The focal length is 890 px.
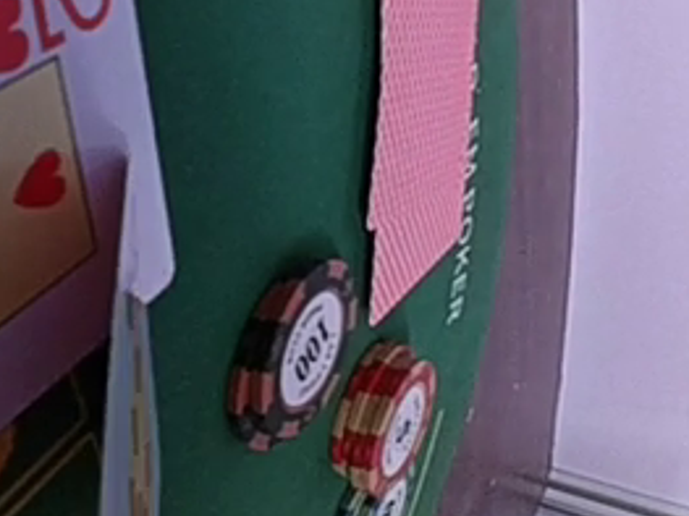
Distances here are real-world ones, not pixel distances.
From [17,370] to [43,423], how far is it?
1.2cm

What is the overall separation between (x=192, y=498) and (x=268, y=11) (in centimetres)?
9.6

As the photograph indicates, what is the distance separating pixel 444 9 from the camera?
223 millimetres

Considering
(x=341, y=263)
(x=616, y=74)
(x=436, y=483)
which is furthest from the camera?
(x=616, y=74)

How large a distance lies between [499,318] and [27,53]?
0.989ft

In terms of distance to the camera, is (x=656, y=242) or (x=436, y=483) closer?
(x=436, y=483)

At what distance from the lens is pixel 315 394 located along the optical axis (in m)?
0.200

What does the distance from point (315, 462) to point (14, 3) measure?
155mm

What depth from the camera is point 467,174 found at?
28.1 centimetres

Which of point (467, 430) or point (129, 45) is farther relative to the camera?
point (467, 430)

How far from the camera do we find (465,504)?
42.4 centimetres

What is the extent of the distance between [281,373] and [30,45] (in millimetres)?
94

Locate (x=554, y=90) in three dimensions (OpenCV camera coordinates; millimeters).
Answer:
(95, -72, 386)

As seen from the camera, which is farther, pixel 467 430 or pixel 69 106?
pixel 467 430

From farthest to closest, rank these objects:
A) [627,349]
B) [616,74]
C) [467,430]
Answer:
1. [627,349]
2. [616,74]
3. [467,430]

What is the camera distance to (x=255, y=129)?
15.9 centimetres

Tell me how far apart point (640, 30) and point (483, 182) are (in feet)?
0.632

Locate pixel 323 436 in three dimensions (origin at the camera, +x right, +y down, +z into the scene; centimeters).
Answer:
(-0.5, 4.6, 22.7)

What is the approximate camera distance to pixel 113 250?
0.132 m

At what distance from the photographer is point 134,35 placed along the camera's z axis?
0.123 meters

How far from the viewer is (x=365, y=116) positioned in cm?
20.1

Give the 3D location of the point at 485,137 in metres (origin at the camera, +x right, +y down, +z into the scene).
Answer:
(0.047, -0.039, 0.292)

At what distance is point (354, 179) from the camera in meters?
0.204
